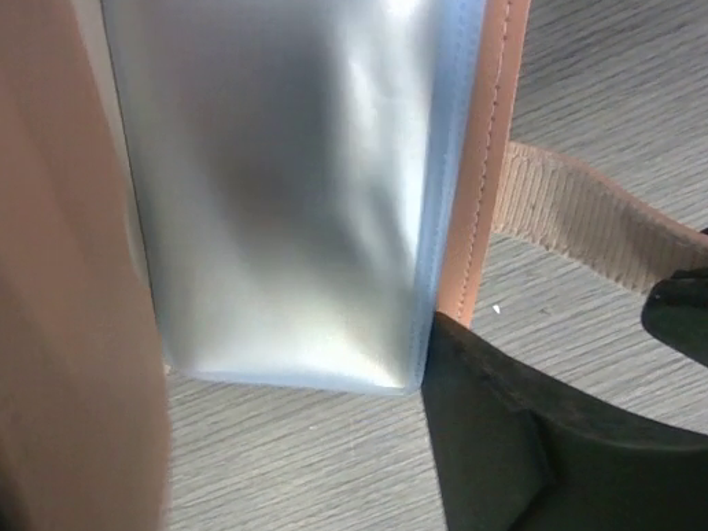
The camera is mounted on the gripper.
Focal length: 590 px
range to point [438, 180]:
0.111 meters
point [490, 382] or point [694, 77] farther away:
point [694, 77]
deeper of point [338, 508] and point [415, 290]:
point [338, 508]
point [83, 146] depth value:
0.087 meters
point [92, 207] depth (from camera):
0.089 meters
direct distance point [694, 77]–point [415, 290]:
0.088 meters
